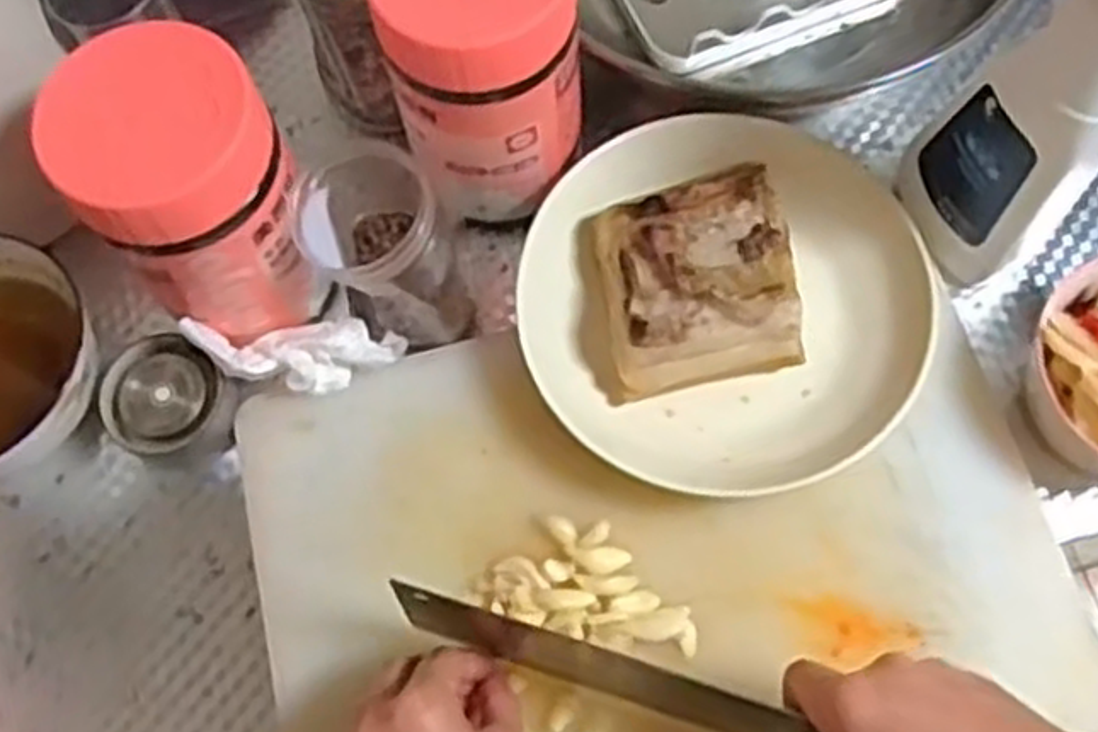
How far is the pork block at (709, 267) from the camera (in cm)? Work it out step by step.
Endpoints: (675, 186), (719, 380)
Real size ≈ 9.9 cm
Apparent size = √((719 - 675)² + (380 - 186)²) = 199 px
Focal length ≈ 1140 px
Distance = focal length · real size / apparent size = 1140 · 9.9 / 199 = 56.7 cm
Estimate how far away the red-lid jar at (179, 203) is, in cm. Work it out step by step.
Endpoints: (97, 35), (263, 336)
Real size ≈ 16.3 cm
Apparent size = √((263 - 97)² + (336 - 35)²) = 344 px
Distance = focal length · real size / apparent size = 1140 · 16.3 / 344 = 54.0 cm
